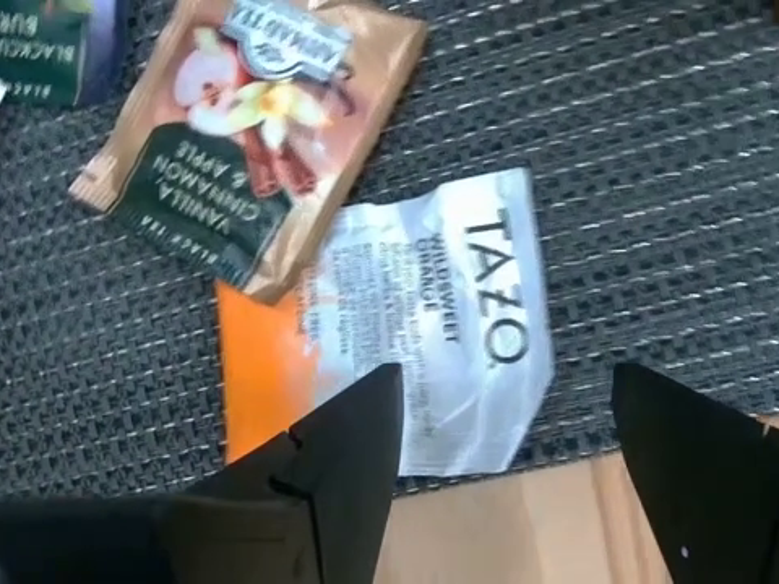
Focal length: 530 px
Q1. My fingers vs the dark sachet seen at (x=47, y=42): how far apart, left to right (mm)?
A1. left: 121 mm

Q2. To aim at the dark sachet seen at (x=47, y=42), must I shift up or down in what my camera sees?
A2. up

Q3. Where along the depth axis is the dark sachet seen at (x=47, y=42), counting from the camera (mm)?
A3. approx. 138 mm

